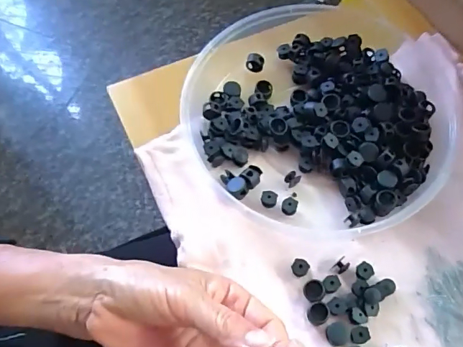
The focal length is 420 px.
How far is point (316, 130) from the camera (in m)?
0.366
